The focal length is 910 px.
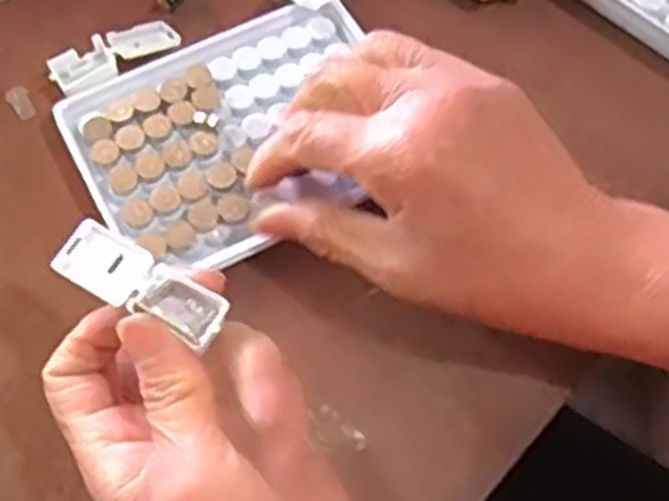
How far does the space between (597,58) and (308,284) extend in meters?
0.16

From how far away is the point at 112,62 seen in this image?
37.2 cm

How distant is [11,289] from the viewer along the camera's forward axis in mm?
333

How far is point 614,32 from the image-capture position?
402mm

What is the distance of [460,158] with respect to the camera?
28.5 cm

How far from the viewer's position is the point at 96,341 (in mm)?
277

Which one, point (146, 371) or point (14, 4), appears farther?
point (14, 4)

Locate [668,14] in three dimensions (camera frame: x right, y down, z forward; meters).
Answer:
(0.138, -0.099, 0.391)

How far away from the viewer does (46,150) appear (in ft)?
1.18

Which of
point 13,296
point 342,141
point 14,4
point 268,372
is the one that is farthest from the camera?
point 14,4

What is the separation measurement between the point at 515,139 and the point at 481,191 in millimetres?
24

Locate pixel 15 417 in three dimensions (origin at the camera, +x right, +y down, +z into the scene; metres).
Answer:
(-0.111, 0.058, 0.314)

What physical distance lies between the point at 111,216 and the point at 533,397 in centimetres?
16.6

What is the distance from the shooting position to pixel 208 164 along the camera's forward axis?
35.1 cm

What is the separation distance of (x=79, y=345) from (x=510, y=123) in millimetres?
153

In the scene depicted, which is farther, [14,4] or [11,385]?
[14,4]

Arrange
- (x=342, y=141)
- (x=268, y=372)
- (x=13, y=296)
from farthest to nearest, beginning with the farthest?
(x=13, y=296), (x=342, y=141), (x=268, y=372)

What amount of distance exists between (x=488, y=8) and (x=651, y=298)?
16.9cm

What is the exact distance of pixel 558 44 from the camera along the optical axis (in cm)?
40.0

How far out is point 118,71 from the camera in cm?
37.2

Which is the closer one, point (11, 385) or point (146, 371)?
point (146, 371)

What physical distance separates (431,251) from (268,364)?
0.07 meters

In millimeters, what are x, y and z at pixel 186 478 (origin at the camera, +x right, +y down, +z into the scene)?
(-40, 61, 245)
